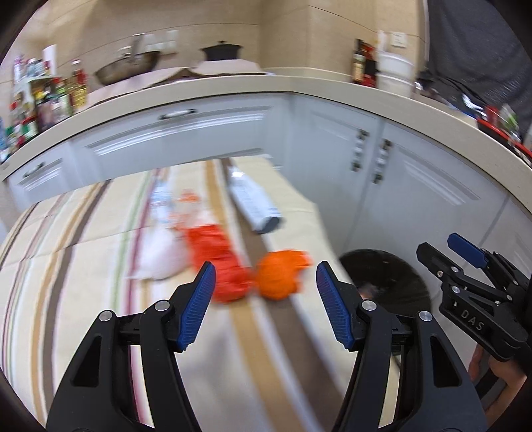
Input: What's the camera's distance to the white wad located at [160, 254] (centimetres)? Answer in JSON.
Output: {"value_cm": 17.7}
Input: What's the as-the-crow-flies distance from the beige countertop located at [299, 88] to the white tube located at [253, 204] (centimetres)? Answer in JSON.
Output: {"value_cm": 55.0}
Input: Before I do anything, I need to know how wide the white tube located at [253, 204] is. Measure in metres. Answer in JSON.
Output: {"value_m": 0.041}
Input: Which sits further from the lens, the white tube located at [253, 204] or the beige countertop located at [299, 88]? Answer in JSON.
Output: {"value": "beige countertop"}
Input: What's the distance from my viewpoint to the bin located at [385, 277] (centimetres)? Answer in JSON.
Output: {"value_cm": 45.1}
